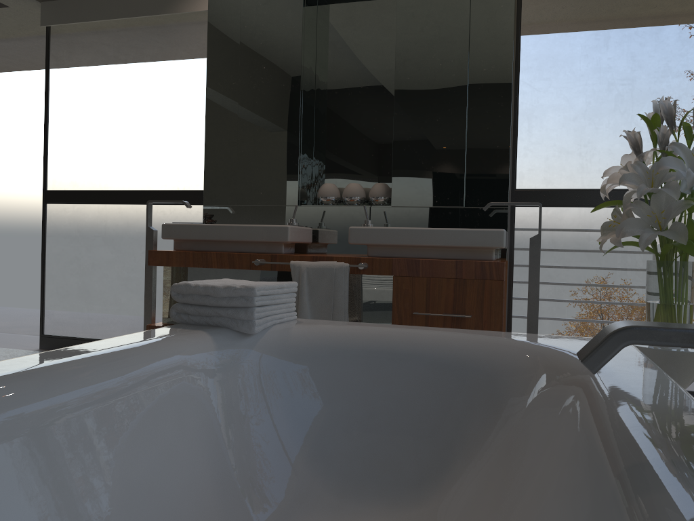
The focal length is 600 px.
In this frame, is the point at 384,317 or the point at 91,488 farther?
the point at 384,317

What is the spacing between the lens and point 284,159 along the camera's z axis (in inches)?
137

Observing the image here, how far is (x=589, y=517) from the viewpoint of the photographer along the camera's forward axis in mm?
805

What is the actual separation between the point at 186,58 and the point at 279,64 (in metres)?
6.61

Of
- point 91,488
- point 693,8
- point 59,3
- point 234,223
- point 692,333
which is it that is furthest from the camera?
point 693,8

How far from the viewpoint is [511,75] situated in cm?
313

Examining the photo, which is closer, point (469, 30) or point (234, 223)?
point (469, 30)

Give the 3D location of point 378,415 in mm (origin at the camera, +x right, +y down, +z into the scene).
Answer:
(92, 471, 1760)

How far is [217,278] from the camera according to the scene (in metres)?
3.15

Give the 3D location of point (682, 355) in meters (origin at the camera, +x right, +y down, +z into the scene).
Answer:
(0.98, 0.30, 1.76)

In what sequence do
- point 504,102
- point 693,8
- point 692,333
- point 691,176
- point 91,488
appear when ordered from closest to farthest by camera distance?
point 692,333 < point 91,488 < point 691,176 < point 504,102 < point 693,8

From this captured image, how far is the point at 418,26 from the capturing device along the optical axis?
324 centimetres

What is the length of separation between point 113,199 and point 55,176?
3.34 meters

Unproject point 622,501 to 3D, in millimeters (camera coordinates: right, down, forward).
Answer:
(323, 290, 705)

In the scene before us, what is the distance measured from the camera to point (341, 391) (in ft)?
5.89

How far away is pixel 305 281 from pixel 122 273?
160 inches

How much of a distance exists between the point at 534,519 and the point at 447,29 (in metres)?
2.68

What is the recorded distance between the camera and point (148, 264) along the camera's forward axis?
127 inches

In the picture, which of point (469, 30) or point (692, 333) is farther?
point (469, 30)

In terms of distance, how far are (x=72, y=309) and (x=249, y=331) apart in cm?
542

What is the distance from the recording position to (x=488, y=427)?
160 centimetres

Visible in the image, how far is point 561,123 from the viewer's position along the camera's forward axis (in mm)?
5376

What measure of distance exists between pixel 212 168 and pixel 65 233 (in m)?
3.74
